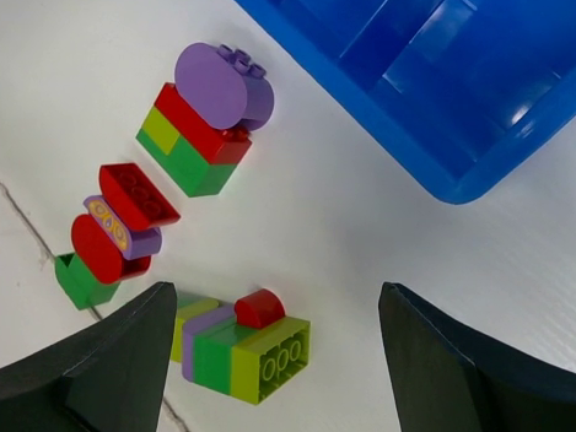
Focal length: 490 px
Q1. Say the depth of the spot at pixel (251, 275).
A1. 340 mm

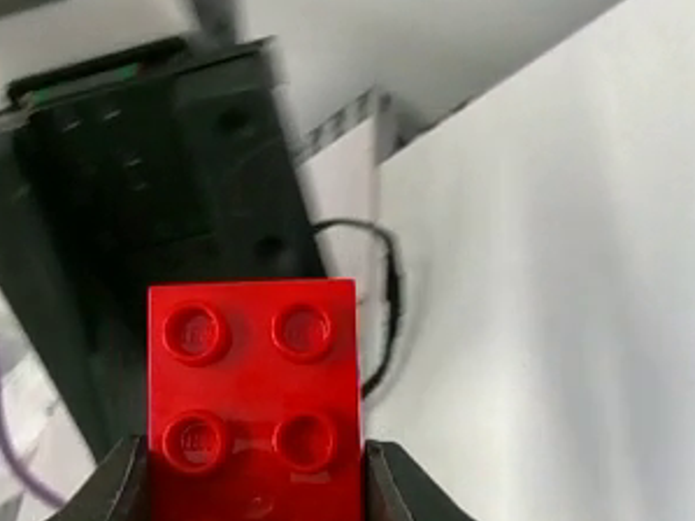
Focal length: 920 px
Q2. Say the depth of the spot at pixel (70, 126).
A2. 219 mm

